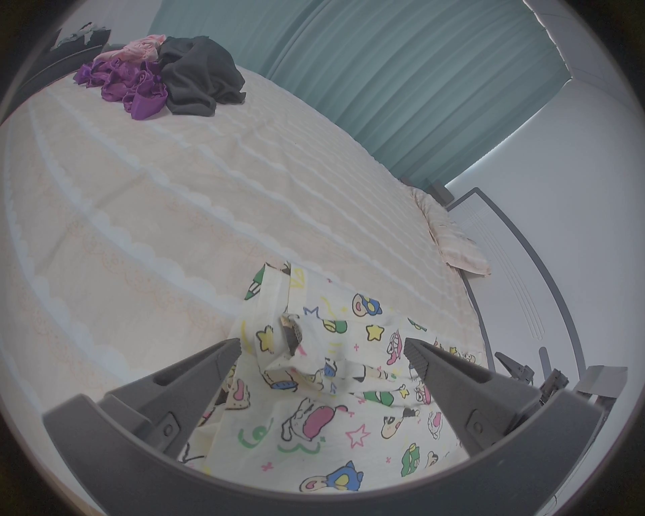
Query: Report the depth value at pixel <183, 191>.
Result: 14.4 cm.
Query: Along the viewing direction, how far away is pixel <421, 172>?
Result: 135.8 cm.
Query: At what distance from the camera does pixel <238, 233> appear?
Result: 16.3 cm.
